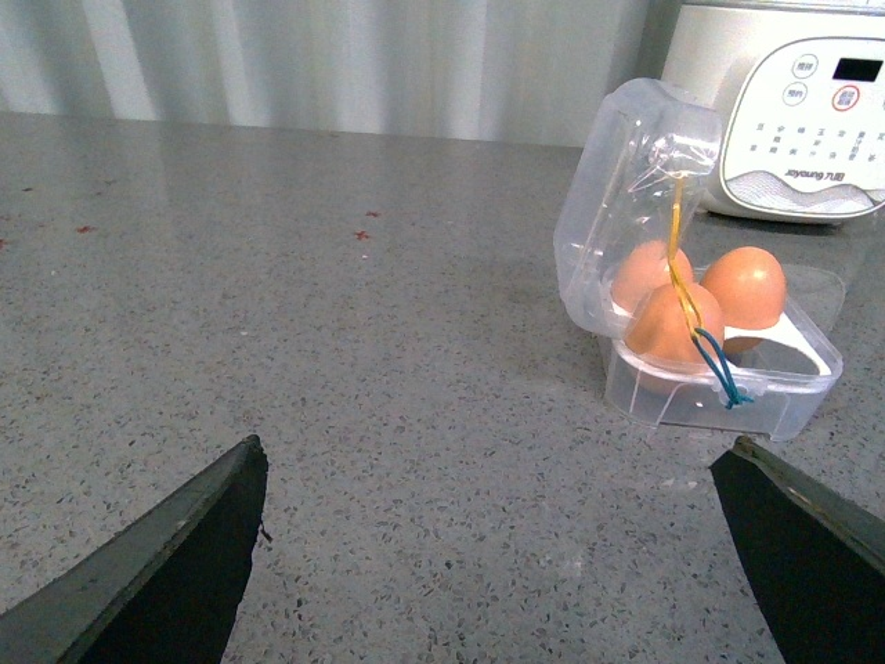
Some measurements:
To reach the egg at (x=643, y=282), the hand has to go right.
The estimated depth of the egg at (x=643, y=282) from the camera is twenty-seven centimetres.
